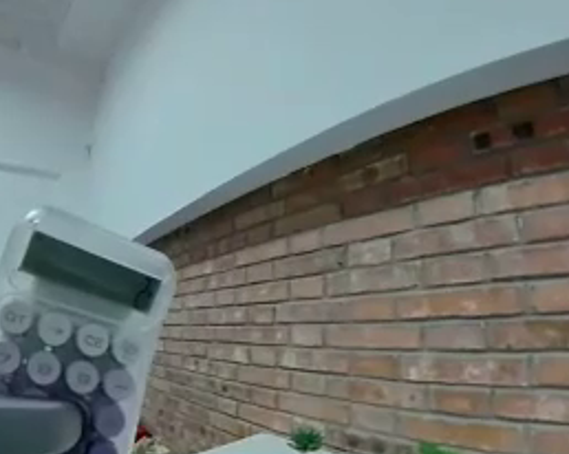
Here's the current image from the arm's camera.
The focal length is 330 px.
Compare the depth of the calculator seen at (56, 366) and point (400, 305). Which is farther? point (400, 305)
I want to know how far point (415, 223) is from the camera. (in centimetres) 61.4 cm
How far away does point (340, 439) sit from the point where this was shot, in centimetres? 62.0 cm
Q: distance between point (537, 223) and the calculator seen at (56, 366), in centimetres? 60.9 cm
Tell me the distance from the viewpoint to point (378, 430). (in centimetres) 56.4 cm
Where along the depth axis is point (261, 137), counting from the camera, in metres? 0.775 m
